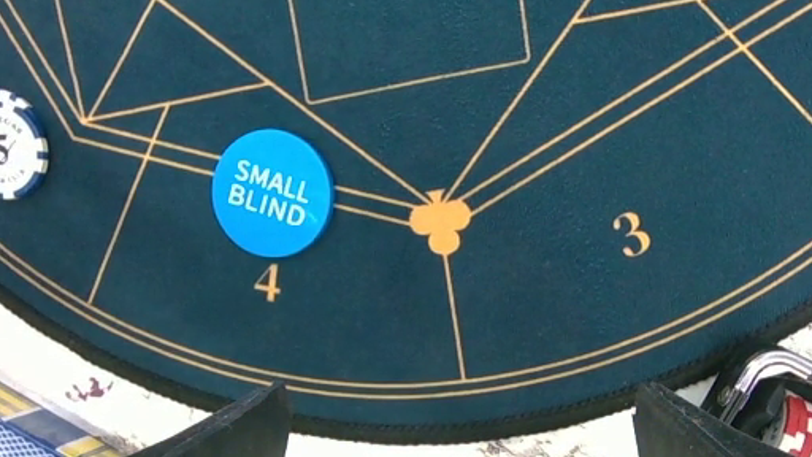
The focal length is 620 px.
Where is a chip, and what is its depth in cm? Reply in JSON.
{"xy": [8, 135], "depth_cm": 25.9}
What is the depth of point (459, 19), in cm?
23.3
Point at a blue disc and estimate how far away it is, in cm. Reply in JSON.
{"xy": [273, 186], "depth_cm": 24.6}
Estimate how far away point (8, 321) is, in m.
0.282
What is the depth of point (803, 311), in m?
0.232
